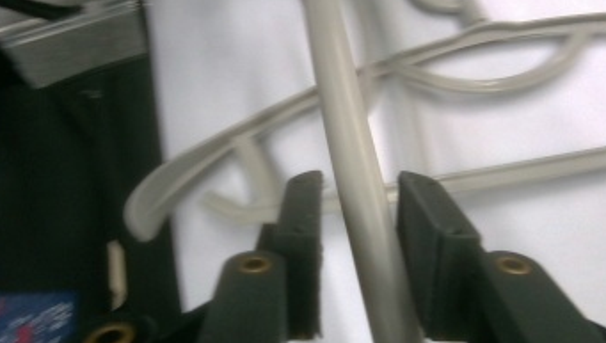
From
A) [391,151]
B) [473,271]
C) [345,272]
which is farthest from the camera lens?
[391,151]

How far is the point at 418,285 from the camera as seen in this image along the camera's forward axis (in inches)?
3.28

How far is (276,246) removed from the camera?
0.077m

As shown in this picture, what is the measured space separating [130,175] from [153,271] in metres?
0.086

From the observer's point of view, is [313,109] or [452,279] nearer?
[452,279]

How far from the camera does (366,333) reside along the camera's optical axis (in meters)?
0.176

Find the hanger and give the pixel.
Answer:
(482, 70)

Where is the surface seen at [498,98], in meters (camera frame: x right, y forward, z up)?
(0.114, 0.219, 0.042)

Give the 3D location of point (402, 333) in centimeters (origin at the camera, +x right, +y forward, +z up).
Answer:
(2.2, 8.3, -3.5)

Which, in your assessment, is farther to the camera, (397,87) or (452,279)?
(397,87)

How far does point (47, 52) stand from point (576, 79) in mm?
1477

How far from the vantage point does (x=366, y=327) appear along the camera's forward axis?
177mm

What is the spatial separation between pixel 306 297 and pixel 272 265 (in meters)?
0.012

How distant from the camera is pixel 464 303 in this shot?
0.246 feet

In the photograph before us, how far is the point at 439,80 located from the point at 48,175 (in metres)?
0.288

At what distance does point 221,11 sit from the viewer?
0.285m

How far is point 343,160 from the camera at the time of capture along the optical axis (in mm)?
105

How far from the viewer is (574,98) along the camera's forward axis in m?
0.211
